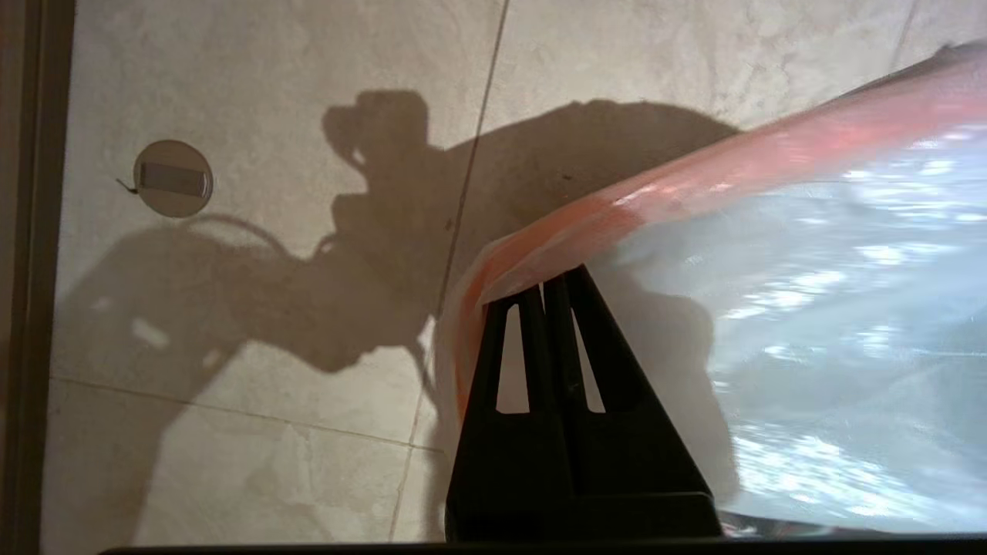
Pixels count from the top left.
Not the length, the width: how wide is the round door stop?
A) 0.063 m
B) 0.226 m
C) 0.119 m
D) 0.033 m
A
